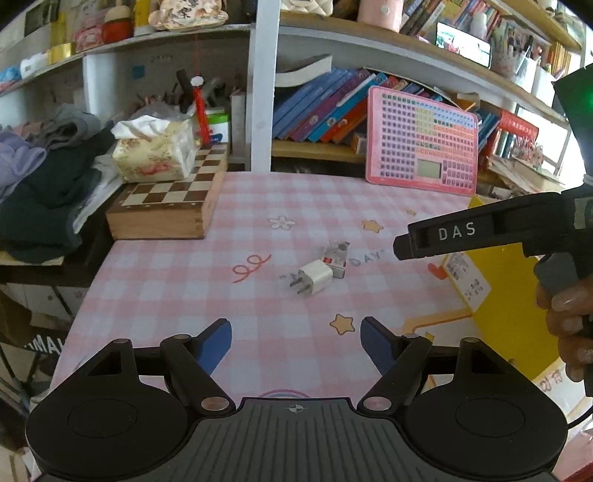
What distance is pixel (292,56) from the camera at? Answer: It's roughly 61.7cm from the lens.
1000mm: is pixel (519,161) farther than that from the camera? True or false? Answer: False.
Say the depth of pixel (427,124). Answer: Its depth is about 53.4cm.
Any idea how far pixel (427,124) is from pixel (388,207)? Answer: Just about 25.3cm.
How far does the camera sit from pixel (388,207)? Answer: I'd say 48.7cm.
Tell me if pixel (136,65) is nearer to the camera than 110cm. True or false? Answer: True.
